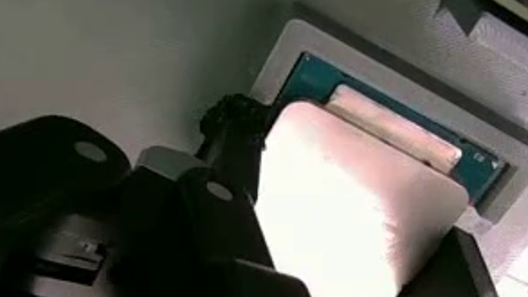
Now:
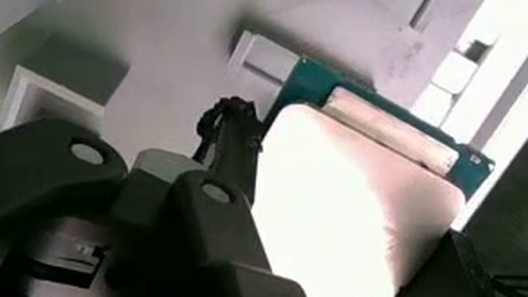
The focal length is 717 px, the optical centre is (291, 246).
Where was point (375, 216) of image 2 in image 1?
moved
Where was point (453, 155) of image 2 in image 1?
moved
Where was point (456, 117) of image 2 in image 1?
out of view
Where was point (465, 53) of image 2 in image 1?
out of view
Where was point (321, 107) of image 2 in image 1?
moved
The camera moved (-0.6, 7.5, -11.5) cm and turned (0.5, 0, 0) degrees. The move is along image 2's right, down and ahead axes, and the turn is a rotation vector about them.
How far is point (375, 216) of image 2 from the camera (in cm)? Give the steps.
Match in image 1: it moved, so can't triangulate
Estimated depth ≈ 14.7 cm
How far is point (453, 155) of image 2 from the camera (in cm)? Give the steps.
Match in image 1: it moved, so can't triangulate
Estimated depth ≈ 14.4 cm
